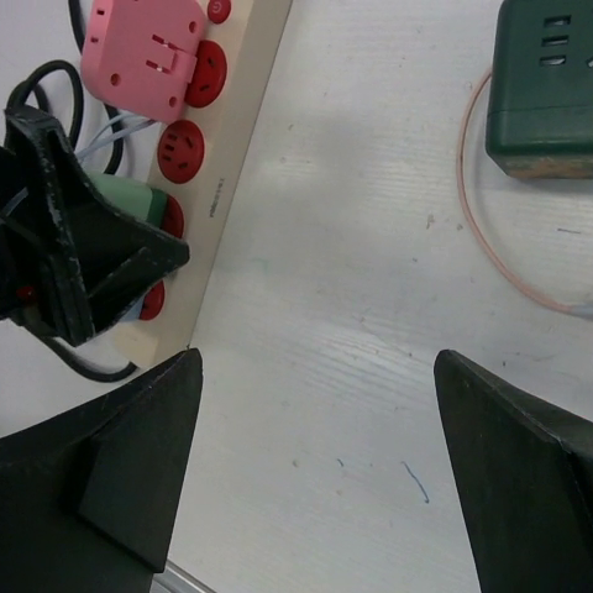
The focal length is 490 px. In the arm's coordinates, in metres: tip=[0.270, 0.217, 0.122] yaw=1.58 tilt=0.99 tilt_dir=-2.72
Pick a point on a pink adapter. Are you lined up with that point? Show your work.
Pink adapter: pixel (141, 42)
Going straight down, the gripper lands at: (434, 339)
Gap right in the image ~ -0.121 m
Gap up in the image ~ 0.145 m
Image right, in the arm's axes = (cos(yaw), sin(yaw)) = (cos(1.58), sin(1.58)) = (-0.009, 1.000)
Image up, in the arm's axes = (-sin(yaw), cos(yaw)) = (-1.000, -0.009)
Move = gap right * image right + gap up * image up = -0.121 * (-0.009, 1.000) + 0.145 * (-1.000, -0.009) = (-0.144, -0.122) m
Goal = tip + move = (0.270, 0.217) + (-0.144, -0.122) = (0.126, 0.095) m
Distance to move = sqrt((-0.144)**2 + (-0.122)**2) = 0.189 m
Lined up (within 0.02 m)? 0.189 >= 0.02, so no
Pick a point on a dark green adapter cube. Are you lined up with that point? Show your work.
Dark green adapter cube: pixel (586, 68)
Going straight down, the gripper lands at: (434, 339)
Gap right in the image ~ 0.071 m
Gap up in the image ~ 0.094 m
Image right, in the arm's axes = (cos(yaw), sin(yaw)) = (cos(1.58), sin(1.58)) = (-0.009, 1.000)
Image up, in the arm's axes = (-sin(yaw), cos(yaw)) = (-1.000, -0.009)
Move = gap right * image right + gap up * image up = 0.071 * (-0.009, 1.000) + 0.094 * (-1.000, -0.009) = (-0.095, 0.070) m
Goal = tip + move = (0.270, 0.217) + (-0.095, 0.070) = (0.175, 0.287) m
Distance to move = sqrt((-0.095)**2 + 0.070**2) = 0.118 m
Lined up (within 0.02 m)? 0.118 >= 0.02, so no
